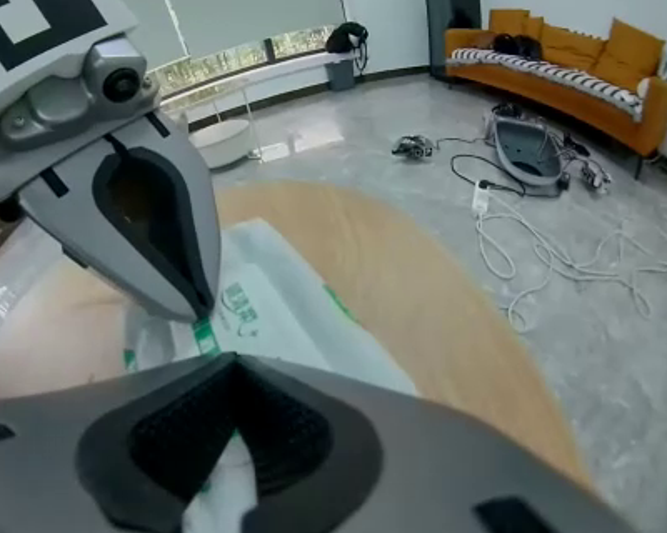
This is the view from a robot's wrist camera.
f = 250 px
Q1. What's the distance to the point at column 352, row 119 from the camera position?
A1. 1.70 metres

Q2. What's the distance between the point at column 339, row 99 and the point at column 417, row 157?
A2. 1.37 metres

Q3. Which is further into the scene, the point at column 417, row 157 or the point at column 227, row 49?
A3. The point at column 227, row 49

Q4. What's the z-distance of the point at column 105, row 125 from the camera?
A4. 0.08 metres

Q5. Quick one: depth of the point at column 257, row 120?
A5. 1.97 metres

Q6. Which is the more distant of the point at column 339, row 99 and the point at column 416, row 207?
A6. The point at column 339, row 99

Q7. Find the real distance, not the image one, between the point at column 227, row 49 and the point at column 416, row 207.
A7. 2.45 metres

